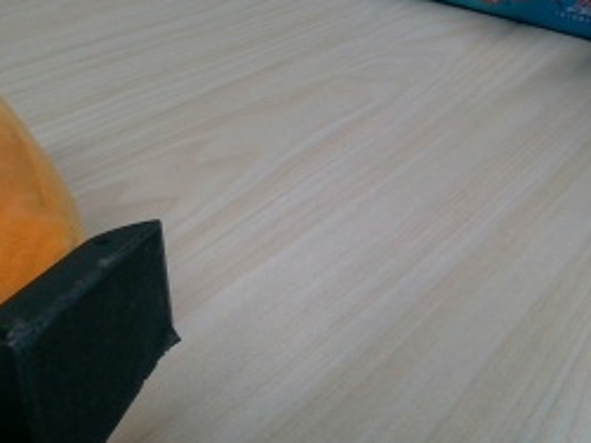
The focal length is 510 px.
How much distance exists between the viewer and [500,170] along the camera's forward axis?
0.225 m

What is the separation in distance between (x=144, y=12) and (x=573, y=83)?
0.262 m

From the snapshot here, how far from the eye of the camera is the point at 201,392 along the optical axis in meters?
0.159

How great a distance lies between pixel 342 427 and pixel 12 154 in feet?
0.366

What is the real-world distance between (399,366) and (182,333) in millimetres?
71

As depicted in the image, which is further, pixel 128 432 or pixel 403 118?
pixel 403 118

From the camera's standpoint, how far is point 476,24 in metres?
0.323

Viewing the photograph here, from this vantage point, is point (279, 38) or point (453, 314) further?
point (279, 38)

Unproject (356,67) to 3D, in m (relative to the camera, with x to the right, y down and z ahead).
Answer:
(0.035, -0.087, 0.284)

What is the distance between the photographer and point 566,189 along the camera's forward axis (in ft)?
0.707

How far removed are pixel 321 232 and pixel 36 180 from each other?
0.349 feet

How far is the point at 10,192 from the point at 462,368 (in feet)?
0.437

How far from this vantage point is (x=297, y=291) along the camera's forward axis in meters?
0.182

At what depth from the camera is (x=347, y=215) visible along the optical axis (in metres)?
0.207

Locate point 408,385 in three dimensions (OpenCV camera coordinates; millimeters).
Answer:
(35, 51, 157)

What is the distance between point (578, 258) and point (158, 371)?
0.517 feet

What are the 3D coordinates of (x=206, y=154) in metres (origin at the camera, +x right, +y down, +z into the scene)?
(-0.039, -0.030, 0.233)

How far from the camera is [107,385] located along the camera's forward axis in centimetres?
7.5

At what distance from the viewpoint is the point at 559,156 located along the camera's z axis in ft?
0.759

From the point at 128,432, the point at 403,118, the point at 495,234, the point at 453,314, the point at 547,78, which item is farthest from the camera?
the point at 547,78

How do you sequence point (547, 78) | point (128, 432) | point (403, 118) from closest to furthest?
point (128, 432), point (403, 118), point (547, 78)

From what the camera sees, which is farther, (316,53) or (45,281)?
(316,53)

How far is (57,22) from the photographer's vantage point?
31.4cm
